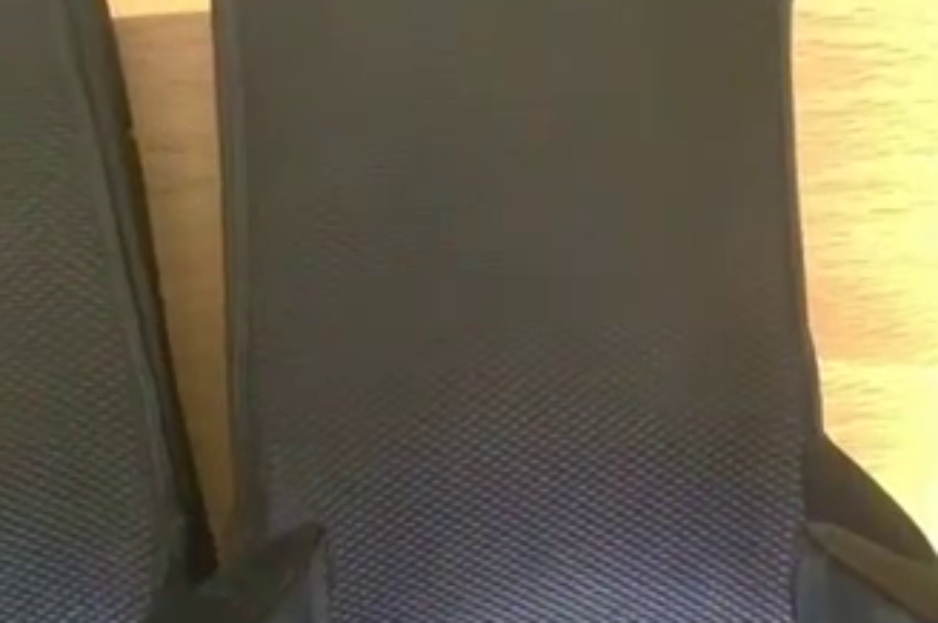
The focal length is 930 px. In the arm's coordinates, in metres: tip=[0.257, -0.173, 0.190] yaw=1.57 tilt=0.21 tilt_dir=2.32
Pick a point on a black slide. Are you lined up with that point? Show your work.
Black slide: pixel (530, 398)
Where the gripper would land: (528, 546)
Error right in the image ≈ 0.001 m
Error up in the image ≈ 0.018 m
Image right, in the arm's axes = (cos(yaw), sin(yaw)) = (cos(1.57), sin(1.57)) = (0.001, 1.000)
Image up, in the arm's axes = (-sin(yaw), cos(yaw)) = (-1.000, 0.001)
Move = error right * image right + error up * image up = 0.001 * (0.001, 1.000) + 0.018 * (-1.000, 0.001) = (-0.018, 0.001) m
Target = tip + move = (0.257, -0.173) + (-0.018, 0.001) = (0.239, -0.172) m
Length of the move = sqrt((-0.018)^2 + 0.001^2) = 0.018 m
Lined up (within 0.02 m)? 0.018 < 0.02, so yes
